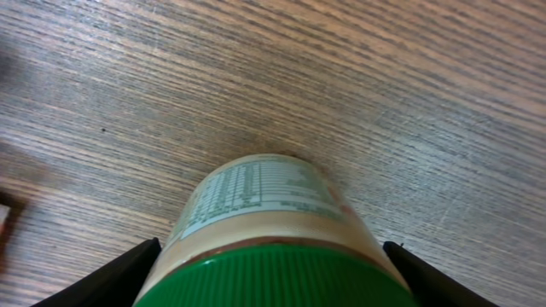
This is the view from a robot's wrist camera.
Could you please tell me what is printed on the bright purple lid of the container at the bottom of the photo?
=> The lid is actually green, and no printing can be made out on it.
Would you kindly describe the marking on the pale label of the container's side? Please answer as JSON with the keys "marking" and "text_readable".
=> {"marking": "rows of small dark print in a table-like layout", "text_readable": false}
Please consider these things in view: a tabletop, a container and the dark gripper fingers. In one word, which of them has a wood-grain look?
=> Tabletop
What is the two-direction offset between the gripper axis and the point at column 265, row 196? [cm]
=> 0.1 centimetres to the left and 2.9 centimetres up
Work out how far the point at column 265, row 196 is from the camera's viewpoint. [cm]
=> around 7.5 centimetres
